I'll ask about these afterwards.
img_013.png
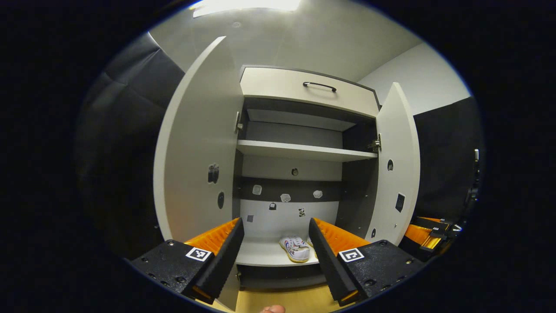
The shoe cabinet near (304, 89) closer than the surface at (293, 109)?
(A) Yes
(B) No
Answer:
A
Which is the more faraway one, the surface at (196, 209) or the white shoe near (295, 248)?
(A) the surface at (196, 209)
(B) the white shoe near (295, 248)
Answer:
B
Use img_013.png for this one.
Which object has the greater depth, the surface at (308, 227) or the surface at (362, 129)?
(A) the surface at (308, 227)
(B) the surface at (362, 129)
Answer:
A
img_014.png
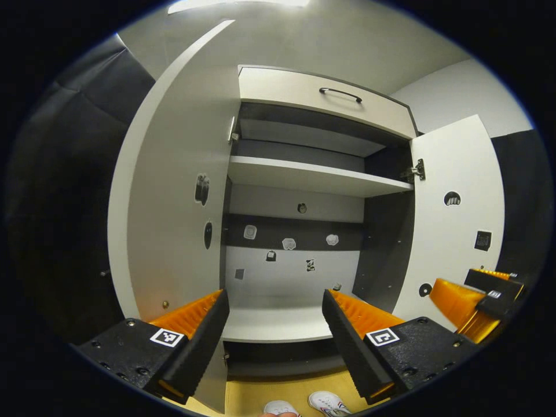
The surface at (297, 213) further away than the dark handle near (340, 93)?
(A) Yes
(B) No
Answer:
A
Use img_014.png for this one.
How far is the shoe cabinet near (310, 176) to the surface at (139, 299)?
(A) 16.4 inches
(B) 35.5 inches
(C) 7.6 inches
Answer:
A
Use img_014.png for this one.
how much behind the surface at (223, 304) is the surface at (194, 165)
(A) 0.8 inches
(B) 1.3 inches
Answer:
B
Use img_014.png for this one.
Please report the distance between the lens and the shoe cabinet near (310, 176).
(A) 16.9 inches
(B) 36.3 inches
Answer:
A
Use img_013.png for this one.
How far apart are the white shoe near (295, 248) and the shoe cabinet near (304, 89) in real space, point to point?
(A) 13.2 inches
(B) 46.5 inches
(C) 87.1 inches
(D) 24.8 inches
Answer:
D
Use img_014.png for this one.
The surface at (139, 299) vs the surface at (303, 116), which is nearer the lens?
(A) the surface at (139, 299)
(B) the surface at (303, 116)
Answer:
A
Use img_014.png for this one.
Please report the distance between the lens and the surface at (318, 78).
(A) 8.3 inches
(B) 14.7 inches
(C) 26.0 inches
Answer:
B
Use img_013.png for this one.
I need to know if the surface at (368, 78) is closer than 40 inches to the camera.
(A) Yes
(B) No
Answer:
B
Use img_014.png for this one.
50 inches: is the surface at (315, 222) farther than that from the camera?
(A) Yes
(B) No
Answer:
B
